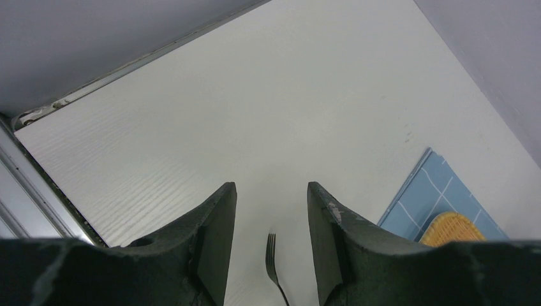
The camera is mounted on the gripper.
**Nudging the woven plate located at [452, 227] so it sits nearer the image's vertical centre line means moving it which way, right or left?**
Left

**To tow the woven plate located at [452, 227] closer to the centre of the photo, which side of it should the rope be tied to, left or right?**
Left

